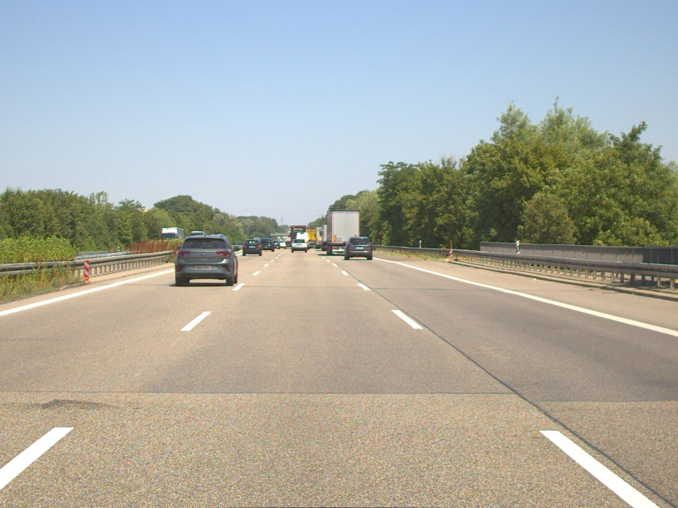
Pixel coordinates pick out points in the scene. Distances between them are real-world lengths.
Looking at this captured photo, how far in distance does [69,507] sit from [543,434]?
449 cm

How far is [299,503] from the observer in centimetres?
835

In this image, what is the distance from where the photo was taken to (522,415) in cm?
1258

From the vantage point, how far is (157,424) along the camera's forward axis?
11.8 metres

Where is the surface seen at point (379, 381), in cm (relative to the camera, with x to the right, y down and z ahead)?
(44, 135, 1549)

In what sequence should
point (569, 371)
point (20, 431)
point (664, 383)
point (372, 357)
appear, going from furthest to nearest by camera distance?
point (372, 357)
point (569, 371)
point (664, 383)
point (20, 431)

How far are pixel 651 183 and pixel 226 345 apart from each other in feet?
193

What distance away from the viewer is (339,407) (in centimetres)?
1312

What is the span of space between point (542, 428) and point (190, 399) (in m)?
3.53

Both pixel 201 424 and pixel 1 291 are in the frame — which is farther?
pixel 1 291

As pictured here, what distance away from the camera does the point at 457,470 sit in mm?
9682

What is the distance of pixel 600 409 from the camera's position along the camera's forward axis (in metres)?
13.1

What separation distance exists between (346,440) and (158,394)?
351 centimetres

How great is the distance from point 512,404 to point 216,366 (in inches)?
183

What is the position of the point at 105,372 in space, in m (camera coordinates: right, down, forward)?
(-2.62, 1.33, 16.26)

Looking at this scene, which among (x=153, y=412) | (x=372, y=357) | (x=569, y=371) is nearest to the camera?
(x=153, y=412)

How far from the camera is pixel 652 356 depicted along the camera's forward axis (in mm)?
18789

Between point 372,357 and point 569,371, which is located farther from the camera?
point 372,357

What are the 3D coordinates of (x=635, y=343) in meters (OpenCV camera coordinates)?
(4.20, 1.26, 20.60)

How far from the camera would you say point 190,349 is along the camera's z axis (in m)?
19.6

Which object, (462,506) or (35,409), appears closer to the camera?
(462,506)

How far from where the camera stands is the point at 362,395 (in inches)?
557

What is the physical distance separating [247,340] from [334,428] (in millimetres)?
9727
